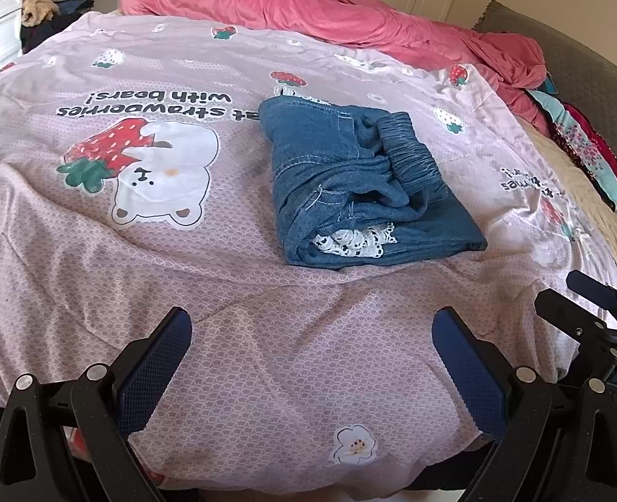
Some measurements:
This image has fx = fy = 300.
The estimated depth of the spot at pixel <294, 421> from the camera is 0.14m.
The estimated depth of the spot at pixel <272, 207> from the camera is 0.22m.
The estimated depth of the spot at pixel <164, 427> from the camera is 0.12m.
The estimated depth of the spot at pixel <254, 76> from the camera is 0.37m.
